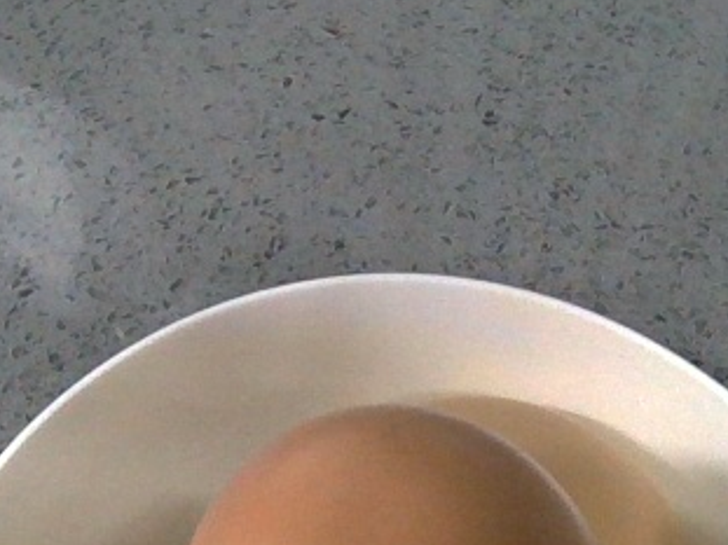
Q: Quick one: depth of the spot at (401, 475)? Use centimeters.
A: 7.2
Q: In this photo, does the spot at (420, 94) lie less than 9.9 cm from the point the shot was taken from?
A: No
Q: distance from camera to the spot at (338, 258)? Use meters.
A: 0.201
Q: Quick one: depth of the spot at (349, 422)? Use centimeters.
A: 7.9
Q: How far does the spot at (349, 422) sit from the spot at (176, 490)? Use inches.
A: 2.5
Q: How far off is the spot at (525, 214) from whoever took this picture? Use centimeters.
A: 20.9
